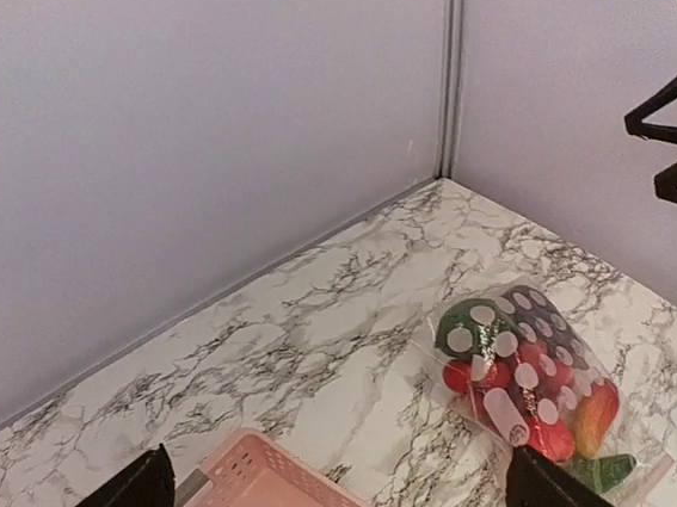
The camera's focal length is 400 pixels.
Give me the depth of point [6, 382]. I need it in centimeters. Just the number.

41.4

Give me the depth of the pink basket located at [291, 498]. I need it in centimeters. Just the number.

35.9

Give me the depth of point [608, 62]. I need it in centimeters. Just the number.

49.4

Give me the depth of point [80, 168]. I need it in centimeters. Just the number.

39.4

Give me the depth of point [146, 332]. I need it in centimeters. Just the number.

54.3

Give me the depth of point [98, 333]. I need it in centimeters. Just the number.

49.7

